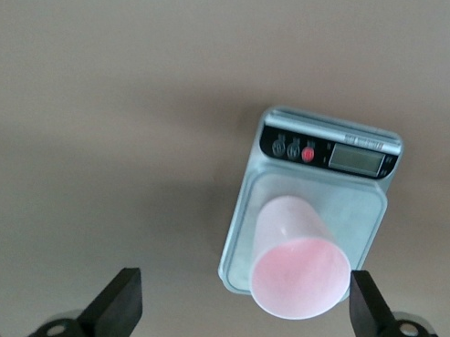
The forward offset of the pink cup @ (281, 290) from the gripper's fingertips along the gripper's axis is 91 mm.
In the wrist camera image, the vertical offset of the scale @ (336, 163) from the gripper's pointing line is 28 mm up.
Measured along the approach axis, the fingertips are short of the scale @ (336, 163) by 183 mm.
The lateral shift required before the jaws line up with the scale @ (336, 163) is 75 mm to the right.
Seen from the wrist camera, the pink cup @ (281, 290) is offset from the fingertips by 19 mm to the right.
